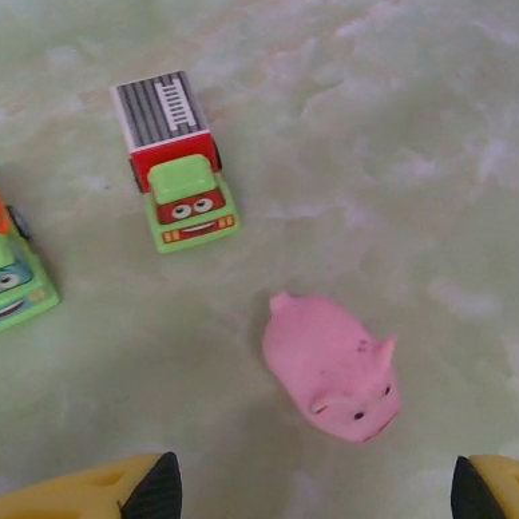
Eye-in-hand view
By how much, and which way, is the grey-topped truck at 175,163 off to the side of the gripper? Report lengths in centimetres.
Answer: Approximately 4.6 cm to the left.
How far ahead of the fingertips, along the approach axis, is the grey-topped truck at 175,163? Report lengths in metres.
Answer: About 0.095 m, forward only.
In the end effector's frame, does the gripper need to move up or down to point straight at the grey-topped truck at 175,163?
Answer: Shift up.
